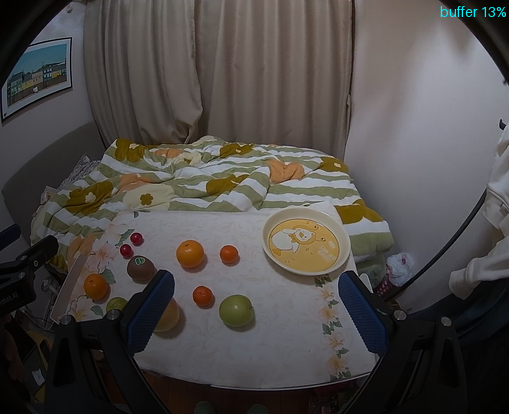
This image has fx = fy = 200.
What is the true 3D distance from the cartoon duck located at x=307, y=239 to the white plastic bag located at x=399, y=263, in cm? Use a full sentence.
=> A string stretched from the cartoon duck located at x=307, y=239 to the white plastic bag located at x=399, y=263 would measure 59.2 cm.
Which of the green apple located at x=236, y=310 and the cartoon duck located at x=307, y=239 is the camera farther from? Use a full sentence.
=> When the green apple located at x=236, y=310 and the cartoon duck located at x=307, y=239 are compared by camera distance, the farther is the cartoon duck.
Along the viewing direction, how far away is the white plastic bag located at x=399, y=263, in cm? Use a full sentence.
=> The depth of the white plastic bag located at x=399, y=263 is 67.6 cm.
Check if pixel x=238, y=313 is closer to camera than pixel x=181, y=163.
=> yes
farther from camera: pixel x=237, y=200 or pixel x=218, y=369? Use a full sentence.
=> Of pixel x=237, y=200 and pixel x=218, y=369, the one with the larger depth is pixel x=237, y=200.
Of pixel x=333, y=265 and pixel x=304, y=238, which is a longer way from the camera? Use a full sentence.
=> Between pixel x=333, y=265 and pixel x=304, y=238, the one lying at greater depth is pixel x=304, y=238.
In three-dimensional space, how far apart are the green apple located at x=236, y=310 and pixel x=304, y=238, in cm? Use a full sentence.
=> The Euclidean distance from the green apple located at x=236, y=310 to pixel x=304, y=238 measures 24.0 cm.
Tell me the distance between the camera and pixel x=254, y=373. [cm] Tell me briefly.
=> Pixel x=254, y=373 has a depth from the camera of 22.9 cm.
